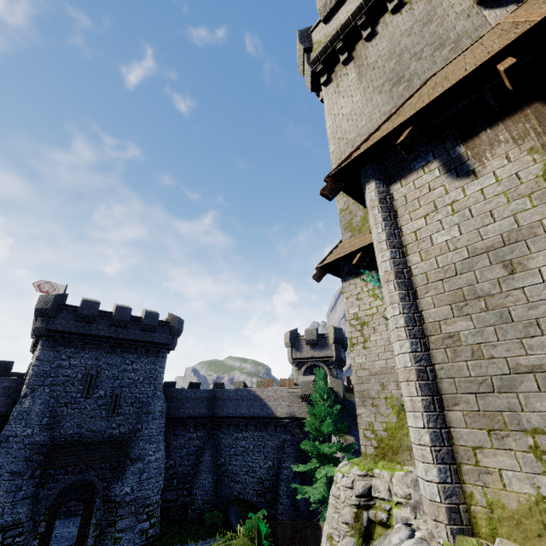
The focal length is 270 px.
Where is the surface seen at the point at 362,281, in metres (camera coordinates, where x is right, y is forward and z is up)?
(2.80, 8.57, -0.25)

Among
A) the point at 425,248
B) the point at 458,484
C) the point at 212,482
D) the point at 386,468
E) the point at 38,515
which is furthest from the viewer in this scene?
the point at 212,482

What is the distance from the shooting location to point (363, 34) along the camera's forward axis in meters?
11.9

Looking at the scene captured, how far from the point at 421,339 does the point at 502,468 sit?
1560mm

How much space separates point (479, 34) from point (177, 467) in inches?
1343

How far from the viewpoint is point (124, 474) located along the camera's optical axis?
69.3 ft

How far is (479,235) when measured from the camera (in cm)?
377

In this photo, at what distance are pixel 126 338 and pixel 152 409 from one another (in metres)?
6.62

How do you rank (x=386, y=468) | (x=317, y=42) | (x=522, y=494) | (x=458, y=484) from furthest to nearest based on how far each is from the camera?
1. (x=317, y=42)
2. (x=386, y=468)
3. (x=458, y=484)
4. (x=522, y=494)

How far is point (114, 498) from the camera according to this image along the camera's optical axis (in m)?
20.4

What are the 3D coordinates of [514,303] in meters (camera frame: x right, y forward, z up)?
(2.91, 3.29, -0.36)

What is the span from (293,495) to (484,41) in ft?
93.1

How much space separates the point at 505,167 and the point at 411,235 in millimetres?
1451

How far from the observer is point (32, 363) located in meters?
20.4

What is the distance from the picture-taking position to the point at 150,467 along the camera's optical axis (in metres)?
21.9

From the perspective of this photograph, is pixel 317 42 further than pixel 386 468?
Yes

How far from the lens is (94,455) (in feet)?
66.2

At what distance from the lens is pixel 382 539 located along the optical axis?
17.0 ft

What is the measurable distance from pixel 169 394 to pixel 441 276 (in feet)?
95.5

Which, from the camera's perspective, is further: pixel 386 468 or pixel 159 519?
pixel 159 519

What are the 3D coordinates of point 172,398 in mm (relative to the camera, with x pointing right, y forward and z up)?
(-9977, 27172, -12525)

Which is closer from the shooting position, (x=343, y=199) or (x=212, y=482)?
(x=343, y=199)

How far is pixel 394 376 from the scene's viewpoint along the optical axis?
7062 mm
